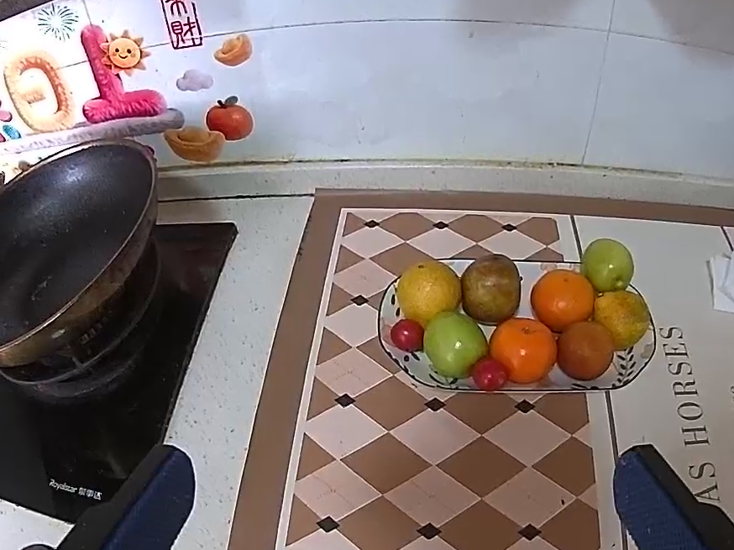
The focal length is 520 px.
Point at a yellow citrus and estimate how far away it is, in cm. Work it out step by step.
Position in the image: (427, 291)
Opposite edges: (399, 308), (455, 274)
Apparent size = √((455 − 399)² + (308 − 274)²) = 66 px
Physical size ≈ 6.1 cm
Distance = focal length × physical size / apparent size = 520 × 6.1 / 66 = 48.1 cm
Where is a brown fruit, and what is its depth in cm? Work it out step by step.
Position in the image: (490, 287)
Opposite edges: (491, 255), (491, 323)
Apparent size = 323 − 255 = 68 px
Physical size ≈ 6.3 cm
Distance = focal length × physical size / apparent size = 520 × 6.3 / 68 = 48.2 cm
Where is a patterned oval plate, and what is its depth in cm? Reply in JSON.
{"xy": [641, 353], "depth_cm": 46.1}
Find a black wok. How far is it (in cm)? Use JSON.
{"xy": [44, 256], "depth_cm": 51.5}
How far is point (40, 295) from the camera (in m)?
0.49
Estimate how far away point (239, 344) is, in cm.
51.2
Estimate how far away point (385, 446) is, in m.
0.44
